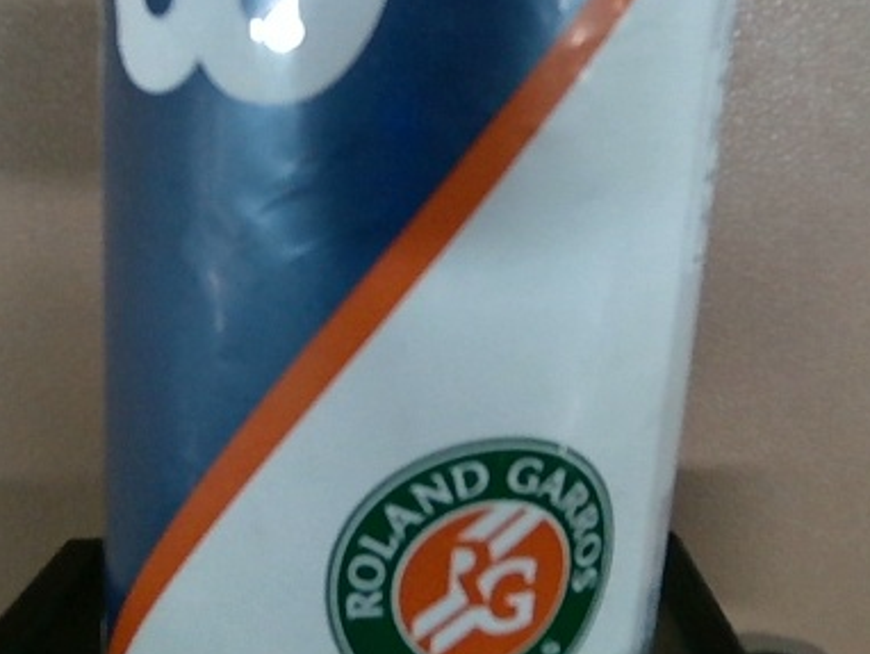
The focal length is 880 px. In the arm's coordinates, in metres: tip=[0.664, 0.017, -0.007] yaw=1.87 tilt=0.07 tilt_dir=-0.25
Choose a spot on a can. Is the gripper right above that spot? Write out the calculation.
Can: pixel (408, 229)
Going straight down, the gripper lands at: (375, 552)
Error right in the picture: about 0.012 m
Error up in the picture: about 0.075 m
Picture right, in the arm's axes = (cos(yaw), sin(yaw)) = (cos(1.87), sin(1.87)) = (-0.295, 0.956)
Picture up, in the arm's axes = (-sin(yaw), cos(yaw)) = (-0.956, -0.295)
Move = error right * picture right + error up * picture up = 0.012 * (-0.295, 0.956) + 0.075 * (-0.956, -0.295) = (-0.075, -0.011) m
Goal = tip + move = (0.664, 0.017) + (-0.075, -0.011) = (0.589, 0.006) m
Length of the move = sqrt((-0.075)^2 + (-0.011)^2) = 0.076 m
Lined up (within 0.02 m)? 0.076 >= 0.02, so no
